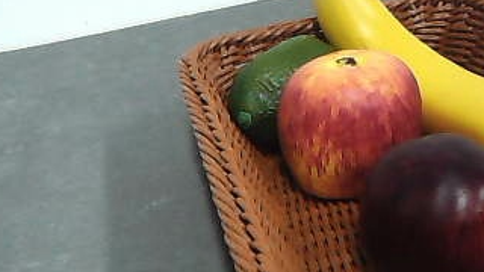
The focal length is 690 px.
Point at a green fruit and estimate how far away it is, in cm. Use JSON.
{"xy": [260, 79], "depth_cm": 38.3}
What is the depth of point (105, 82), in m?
0.587
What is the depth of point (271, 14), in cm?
66.5
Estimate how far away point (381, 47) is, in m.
0.380
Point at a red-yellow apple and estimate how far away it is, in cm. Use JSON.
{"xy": [351, 102], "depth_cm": 31.4}
